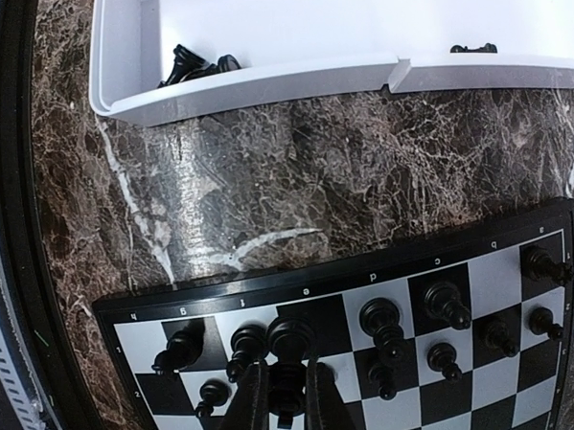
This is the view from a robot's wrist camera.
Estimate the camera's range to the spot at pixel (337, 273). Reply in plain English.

The distance from the camera to the spot at pixel (337, 273) is 14.6 cm.

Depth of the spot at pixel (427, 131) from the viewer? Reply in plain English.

In camera coordinates, the spot at pixel (427, 131) has a depth of 15.3 cm.

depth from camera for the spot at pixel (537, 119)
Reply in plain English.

The spot at pixel (537, 119) appears at a camera distance of 14.5 cm.

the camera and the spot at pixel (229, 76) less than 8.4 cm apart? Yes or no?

No

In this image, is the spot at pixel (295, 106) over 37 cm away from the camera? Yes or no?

No

